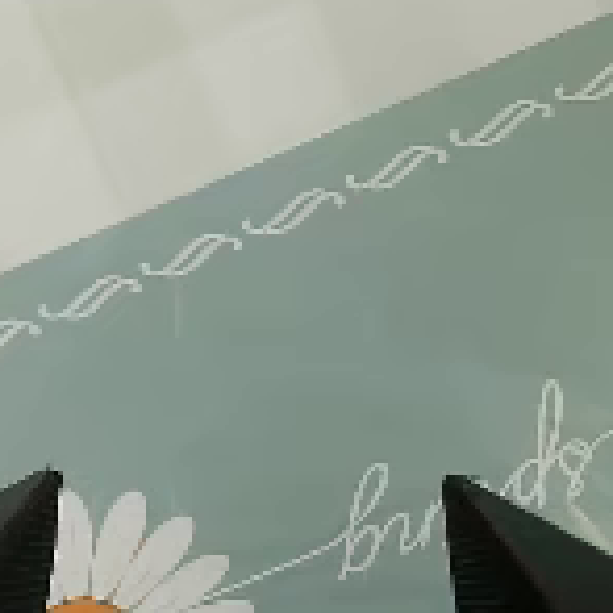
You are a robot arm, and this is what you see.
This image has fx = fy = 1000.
The range from the camera to pixel (x=594, y=47) is 324 mm.
Pixel (x=289, y=310) sits 332 mm from the camera.
The direct distance between pixel (x=385, y=214) and pixel (x=594, y=47) works out to 83 mm.
From the lens, pixel (x=394, y=306) is about 337 mm away.
The real-world distance between pixel (x=110, y=335) and pixel (x=394, y=306) is approximately 94 mm.
Judging by eye, pixel (x=110, y=335) is 326 mm from the camera.
Pixel (x=394, y=60) and pixel (x=189, y=531) are 172 mm apart.
